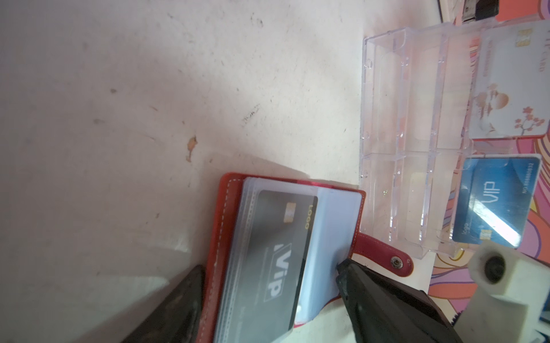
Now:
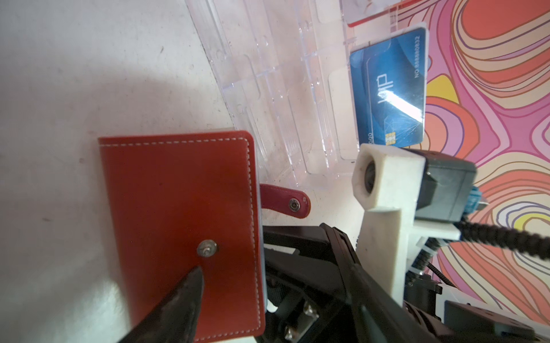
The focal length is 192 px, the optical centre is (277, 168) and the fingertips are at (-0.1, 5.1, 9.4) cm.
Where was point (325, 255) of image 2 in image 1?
[434, 317]
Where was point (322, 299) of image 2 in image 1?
out of view
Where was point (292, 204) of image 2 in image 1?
[394, 262]
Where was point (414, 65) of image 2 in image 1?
[524, 183]
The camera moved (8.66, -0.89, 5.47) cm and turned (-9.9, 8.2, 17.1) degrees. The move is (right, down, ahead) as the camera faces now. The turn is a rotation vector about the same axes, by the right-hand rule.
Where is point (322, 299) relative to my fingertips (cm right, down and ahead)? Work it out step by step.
In image 1: out of view, so can't triangulate
Depth by eye ≈ 10.2 cm
Right of the camera ≈ 2.4 cm
Down from the camera ≈ 6.5 cm
Offset = (right, down, depth) − fingertips = (2.4, 6.5, 10.2) − (-0.1, 5.1, 9.4) = (2.5, 1.4, 0.8) cm
Between the fingers? maybe
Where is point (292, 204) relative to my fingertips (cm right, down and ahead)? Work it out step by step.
In image 1: (394, 262)
Lens distortion: small
Corrected for the turn = (394, 262) rotated by (9.9, -8.2, -17.1) degrees = (369, 190)
Parallax in x = 369 − 292 = 77 px
Pixels from centre = 369 − 277 = 92 px
Depth = (focal length × move right − pixels from centre × move ahead) ÷ parallax = (192 × 8.66 − 92 × 5.47) ÷ 77 = (1662.72 − 503.24) ÷ 77 = 1159.48 ÷ 77 = 15.1 cm
Right of the camera = (x − centre x) × depth ÷ focal length = (292 − 277) × 15.1 ÷ 192 = 1.2 cm
Down from the camera = (y − centre y) × depth ÷ focal length = (204 − 168) × 15.1 ÷ 192 = 2.8 cm
Offset = (right, down, depth) − fingertips = (1.2, 2.8, 15.1) − (-0.1, 5.1, 9.4) = (1.3, -2.3, 5.7) cm
Between the fingers? no
